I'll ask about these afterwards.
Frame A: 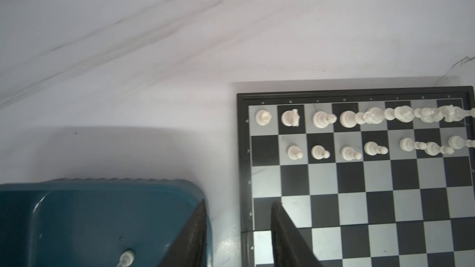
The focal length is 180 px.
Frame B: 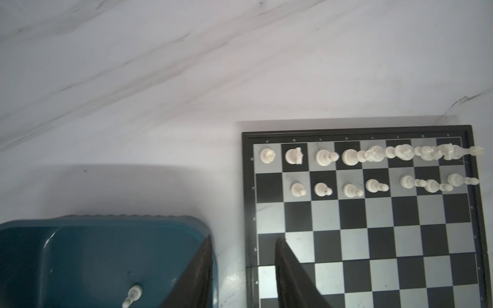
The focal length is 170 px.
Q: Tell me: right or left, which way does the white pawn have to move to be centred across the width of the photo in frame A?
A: Left.
